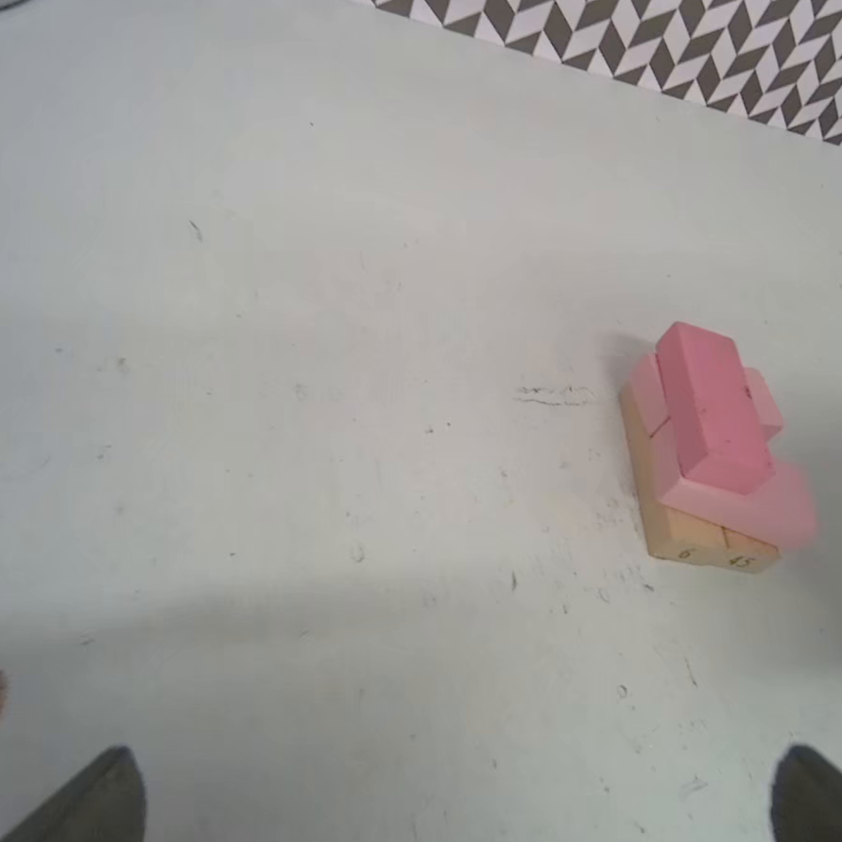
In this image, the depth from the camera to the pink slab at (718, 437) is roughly 8.9 inches.
